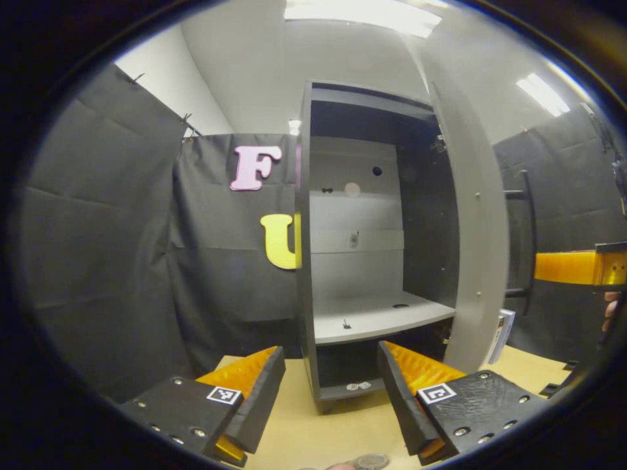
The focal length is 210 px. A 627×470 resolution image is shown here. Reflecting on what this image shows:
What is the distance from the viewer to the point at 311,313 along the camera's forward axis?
1.138 feet

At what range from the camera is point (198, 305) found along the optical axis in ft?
2.865

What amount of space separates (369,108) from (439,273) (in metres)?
0.547

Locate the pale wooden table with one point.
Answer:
[332,431]

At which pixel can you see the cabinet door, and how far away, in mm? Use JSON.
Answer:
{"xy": [475, 222], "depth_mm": 362}

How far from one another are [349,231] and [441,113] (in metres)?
0.520

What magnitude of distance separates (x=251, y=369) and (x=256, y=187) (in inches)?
42.95

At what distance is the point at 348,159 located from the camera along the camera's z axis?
69.1cm

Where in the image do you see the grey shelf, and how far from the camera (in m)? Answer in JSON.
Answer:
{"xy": [377, 316], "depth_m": 0.451}

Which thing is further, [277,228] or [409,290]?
[277,228]

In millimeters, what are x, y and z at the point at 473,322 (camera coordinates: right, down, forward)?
(359, 227, 331)

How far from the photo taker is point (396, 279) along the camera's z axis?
68.7 cm

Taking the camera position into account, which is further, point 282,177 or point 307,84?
point 282,177

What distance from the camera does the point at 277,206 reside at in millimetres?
1058

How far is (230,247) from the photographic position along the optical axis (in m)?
0.952

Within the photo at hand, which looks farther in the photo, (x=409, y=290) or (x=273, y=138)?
(x=273, y=138)

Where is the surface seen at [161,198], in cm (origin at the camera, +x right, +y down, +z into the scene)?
(-77.4, -21.1, 84.4)

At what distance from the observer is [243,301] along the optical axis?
0.922m

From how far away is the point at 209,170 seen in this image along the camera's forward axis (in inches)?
40.04

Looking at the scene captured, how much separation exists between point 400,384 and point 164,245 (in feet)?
3.571
